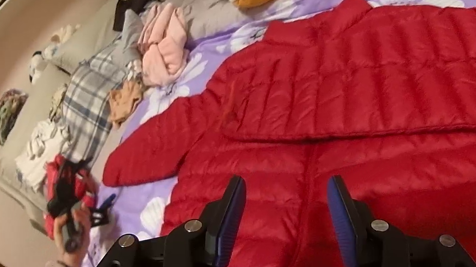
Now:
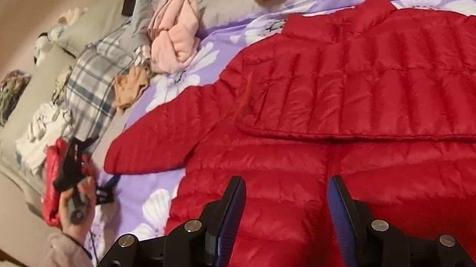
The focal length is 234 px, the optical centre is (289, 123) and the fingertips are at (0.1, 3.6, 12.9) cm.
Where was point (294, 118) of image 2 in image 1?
[273, 122]
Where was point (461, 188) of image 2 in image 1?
[437, 179]
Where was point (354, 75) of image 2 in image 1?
[328, 76]
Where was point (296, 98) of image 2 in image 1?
[275, 102]
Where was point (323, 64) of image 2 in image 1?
[300, 68]
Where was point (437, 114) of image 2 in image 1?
[410, 107]
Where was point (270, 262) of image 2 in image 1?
[253, 260]
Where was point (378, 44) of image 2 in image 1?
[352, 44]
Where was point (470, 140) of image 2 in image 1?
[444, 131]
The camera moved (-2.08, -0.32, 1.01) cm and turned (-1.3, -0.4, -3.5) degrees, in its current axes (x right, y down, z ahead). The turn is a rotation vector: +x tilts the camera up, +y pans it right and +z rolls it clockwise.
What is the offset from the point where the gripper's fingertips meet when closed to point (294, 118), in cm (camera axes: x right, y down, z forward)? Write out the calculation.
In image 1: (273, 122)
Lens distortion: small
Corrected for the turn = (273, 122) rotated by (1.3, 0.4, 3.5) degrees = (275, 116)
Shift in x = 275 - 294 = -19 px
Pixels from centre = 275 - 289 = -14 px
Depth = (focal length * move right - pixels from centre * move ahead) / shift = (234 * (-2.08) - (-14) * 1.01) / (-19) = (-486.72 - (-14.14)) / (-19) = -472.58 / (-19) = 24.9 cm
Right of the camera = (x - centre x) * depth / focal length = (294 - 289) * 24.9 / 234 = 0.5 cm
Down from the camera = (y - centre y) * depth / focal length = (118 - 123) * 24.9 / 234 = -0.5 cm
From the fingertips = (right, down, depth) - fingertips = (0.5, -0.5, 24.9) - (0.1, 3.6, 12.9) = (0.4, -4.1, 12.0) cm
If I closed now, would that point be between the fingertips? no
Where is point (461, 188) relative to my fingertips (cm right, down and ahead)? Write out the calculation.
In image 1: (437, 179)
Lens distortion: too large to triangulate
Estimated depth: about 13.5 cm
Right of the camera: about 12.9 cm
Down from the camera: about 4.9 cm
From the fingertips = (right, down, depth) - fingertips = (12.9, 4.9, 13.5) - (0.1, 3.6, 12.9) = (12.8, 1.3, 0.6) cm
If I closed now, would that point be between the fingertips? no
